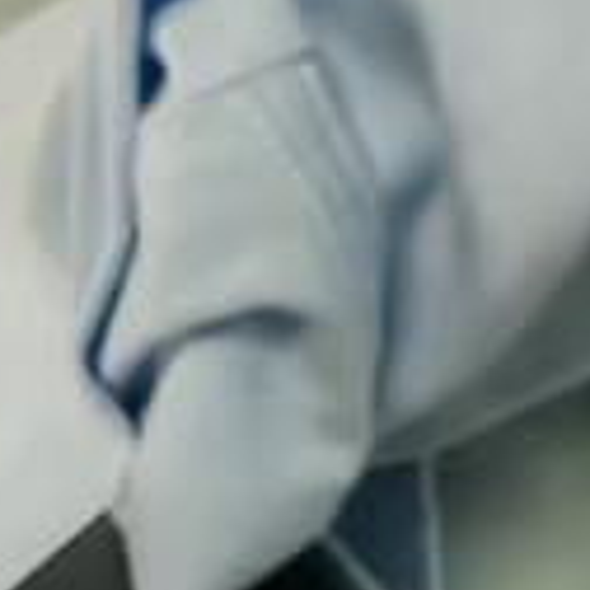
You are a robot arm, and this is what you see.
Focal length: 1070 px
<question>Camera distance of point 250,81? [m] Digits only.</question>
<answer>0.172</answer>
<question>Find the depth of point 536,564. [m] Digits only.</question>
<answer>0.185</answer>
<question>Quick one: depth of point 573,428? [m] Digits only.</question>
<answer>0.178</answer>
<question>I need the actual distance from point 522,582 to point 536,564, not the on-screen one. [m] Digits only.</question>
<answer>0.004</answer>
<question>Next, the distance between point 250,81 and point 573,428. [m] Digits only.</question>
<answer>0.076</answer>
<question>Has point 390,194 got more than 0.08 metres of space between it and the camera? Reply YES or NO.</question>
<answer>YES</answer>
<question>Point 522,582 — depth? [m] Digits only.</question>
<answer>0.186</answer>
